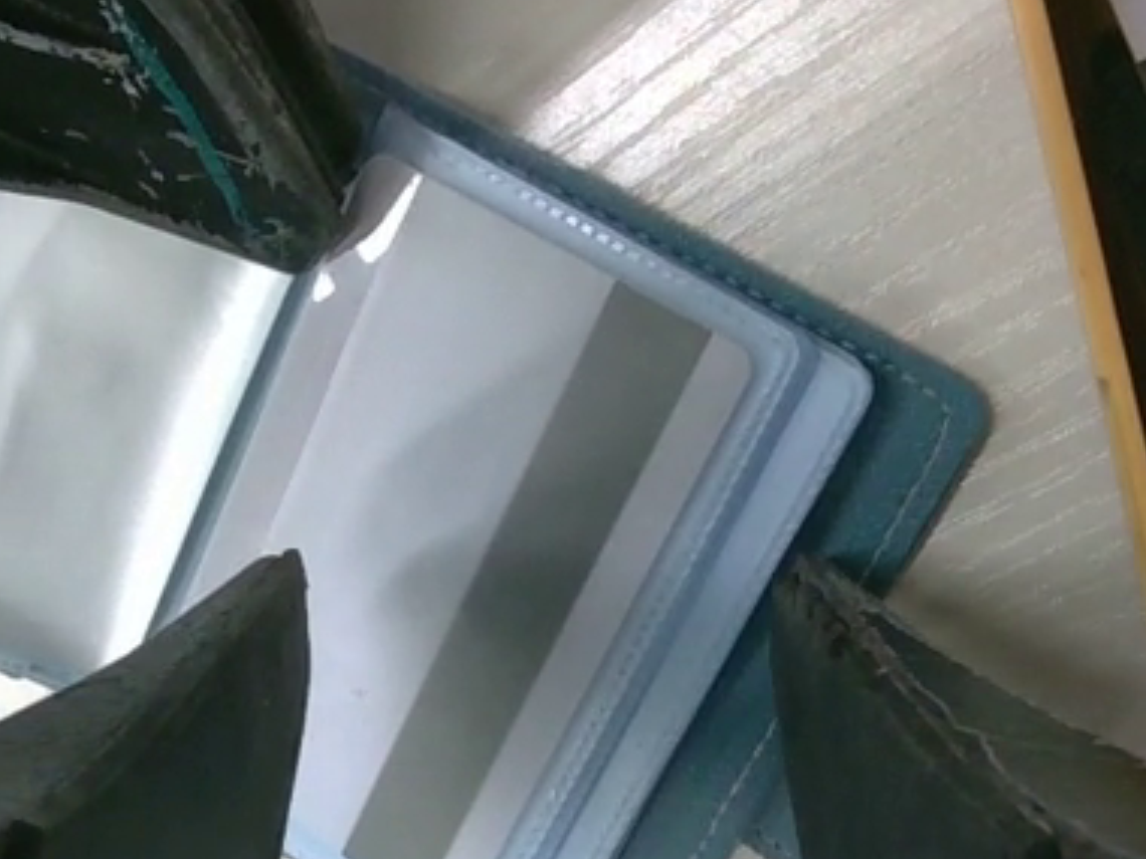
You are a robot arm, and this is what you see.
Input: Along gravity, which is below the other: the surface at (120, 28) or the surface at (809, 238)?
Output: the surface at (809, 238)
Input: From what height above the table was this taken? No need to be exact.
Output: about 6 in
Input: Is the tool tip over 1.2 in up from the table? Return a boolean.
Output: false
